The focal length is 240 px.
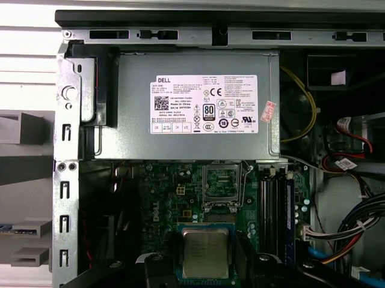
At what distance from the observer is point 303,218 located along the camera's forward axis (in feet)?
1.010

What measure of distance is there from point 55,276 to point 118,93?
0.129 meters

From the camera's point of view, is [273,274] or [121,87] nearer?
[273,274]

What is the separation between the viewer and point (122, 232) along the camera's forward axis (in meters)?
0.211

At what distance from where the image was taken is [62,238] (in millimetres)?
153

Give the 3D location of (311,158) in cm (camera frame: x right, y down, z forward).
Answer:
(16.1, 1.5, 32.1)

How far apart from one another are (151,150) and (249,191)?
184 millimetres

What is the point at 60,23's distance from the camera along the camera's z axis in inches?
6.22

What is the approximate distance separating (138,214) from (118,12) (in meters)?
0.192

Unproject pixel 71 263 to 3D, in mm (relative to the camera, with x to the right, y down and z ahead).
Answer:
(-79, 76, 153)

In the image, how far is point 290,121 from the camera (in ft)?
1.064

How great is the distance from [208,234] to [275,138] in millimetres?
82

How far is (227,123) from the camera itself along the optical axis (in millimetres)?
171

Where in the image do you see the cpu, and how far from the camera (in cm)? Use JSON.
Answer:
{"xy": [206, 253], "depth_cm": 15.1}

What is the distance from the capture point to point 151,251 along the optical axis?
1.011ft

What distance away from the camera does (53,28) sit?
332mm

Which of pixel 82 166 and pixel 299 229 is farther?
pixel 299 229

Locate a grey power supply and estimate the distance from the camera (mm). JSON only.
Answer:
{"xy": [192, 104], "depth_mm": 171}

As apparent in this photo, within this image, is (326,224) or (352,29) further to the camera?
(326,224)
